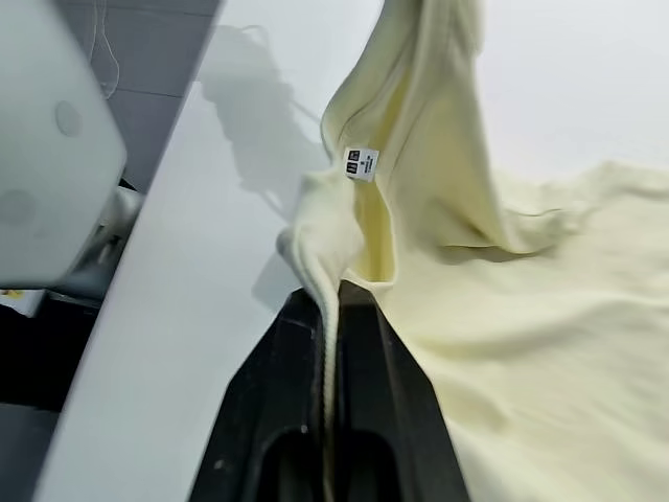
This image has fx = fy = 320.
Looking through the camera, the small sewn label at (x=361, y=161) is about 5.4 inches away.
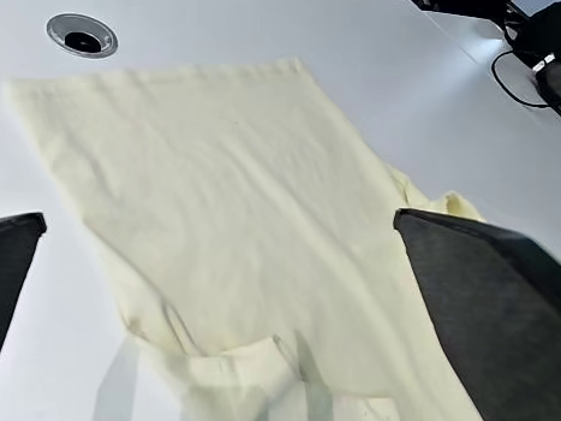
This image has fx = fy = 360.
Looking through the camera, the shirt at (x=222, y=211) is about 11.9 inches away.
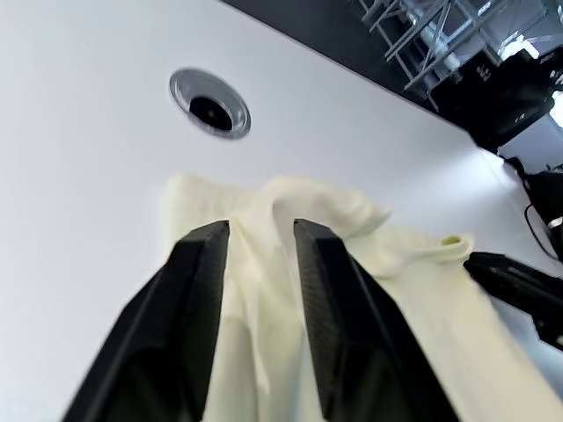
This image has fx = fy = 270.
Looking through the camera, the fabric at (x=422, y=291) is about 10.0 inches away.
